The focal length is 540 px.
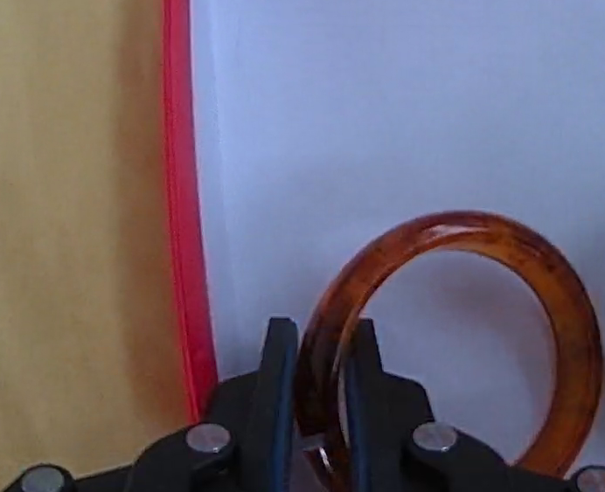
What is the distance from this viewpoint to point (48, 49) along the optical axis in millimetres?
159

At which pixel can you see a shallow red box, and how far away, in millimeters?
(176, 129), 115 millimeters

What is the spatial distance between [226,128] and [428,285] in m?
0.070

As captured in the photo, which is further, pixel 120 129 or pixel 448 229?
pixel 120 129

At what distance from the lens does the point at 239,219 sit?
13.7 cm

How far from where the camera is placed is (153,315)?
128 millimetres

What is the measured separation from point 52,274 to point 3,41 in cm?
9.5

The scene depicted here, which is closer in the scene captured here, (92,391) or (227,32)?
(92,391)

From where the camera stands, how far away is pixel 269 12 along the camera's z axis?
6.25 inches

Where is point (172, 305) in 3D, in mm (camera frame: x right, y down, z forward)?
(-32, 15, 129)

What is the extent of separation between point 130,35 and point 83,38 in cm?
1.8

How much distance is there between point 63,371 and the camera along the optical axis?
12.5cm

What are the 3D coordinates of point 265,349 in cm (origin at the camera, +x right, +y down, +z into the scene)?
(-0.7, 2.1, 10.6)

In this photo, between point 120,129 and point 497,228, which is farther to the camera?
point 120,129

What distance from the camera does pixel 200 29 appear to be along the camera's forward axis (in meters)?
0.146

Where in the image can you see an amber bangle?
(564, 305)

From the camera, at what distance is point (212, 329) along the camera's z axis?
11.5 centimetres

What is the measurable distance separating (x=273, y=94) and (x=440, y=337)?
0.265 feet

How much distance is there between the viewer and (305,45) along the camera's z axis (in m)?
0.154
